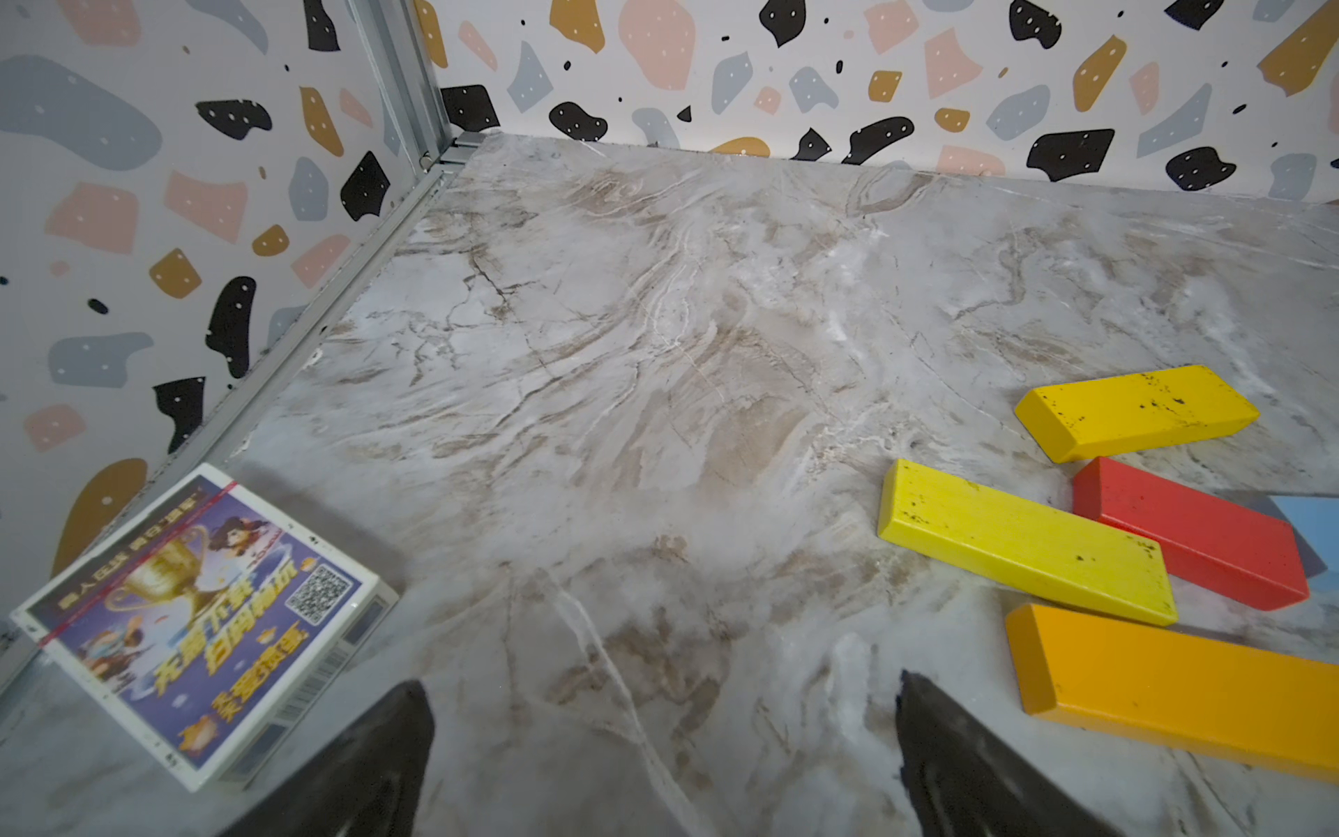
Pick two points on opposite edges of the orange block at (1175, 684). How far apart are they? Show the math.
Physical size ≈ 3.4 cm
Edges: (1163, 744), (1186, 634)
Size in pixels = sqrt((1186 - 1163)^2 + (744 - 634)^2) = 112 px
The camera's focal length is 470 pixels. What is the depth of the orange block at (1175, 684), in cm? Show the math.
Distance from the camera = focal length * physical size / size in pixels = 470 * 3.4 / 112 = 14.3 cm
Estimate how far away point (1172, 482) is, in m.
0.183
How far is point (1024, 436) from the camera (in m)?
0.214
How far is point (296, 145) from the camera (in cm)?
31.1
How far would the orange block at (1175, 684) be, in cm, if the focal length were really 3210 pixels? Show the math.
Distance from the camera = focal length * physical size / size in pixels = 3210 * 3.4 / 112 = 97.4 cm
